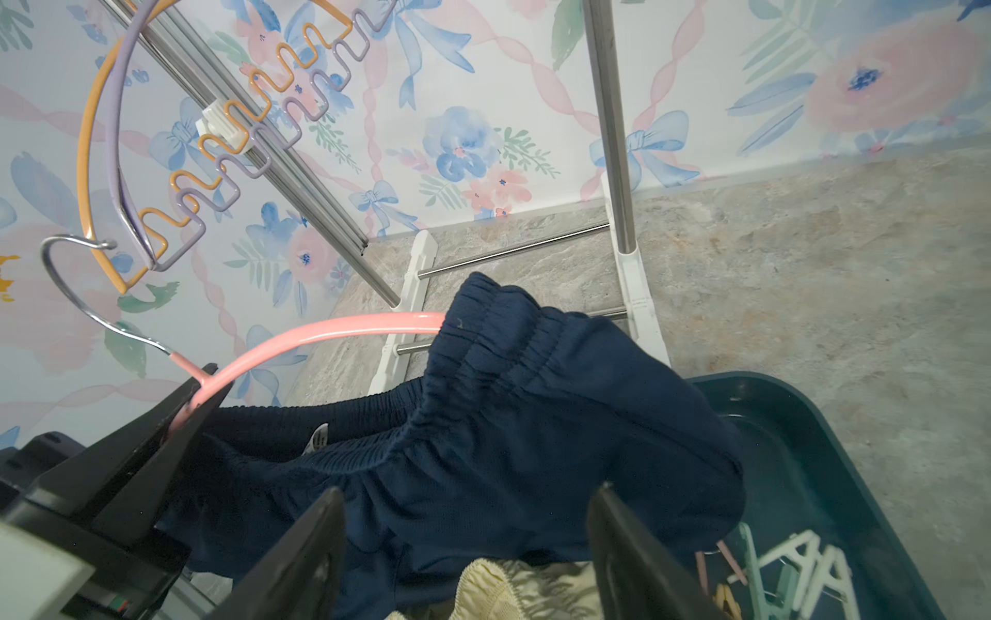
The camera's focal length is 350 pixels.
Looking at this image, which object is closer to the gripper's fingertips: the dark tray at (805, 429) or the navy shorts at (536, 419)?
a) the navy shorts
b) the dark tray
a)
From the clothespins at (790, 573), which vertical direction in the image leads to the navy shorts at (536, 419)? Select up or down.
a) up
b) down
a)
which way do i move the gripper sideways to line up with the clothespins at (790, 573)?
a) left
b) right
b)
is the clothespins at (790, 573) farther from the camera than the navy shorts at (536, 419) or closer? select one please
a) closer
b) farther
b)
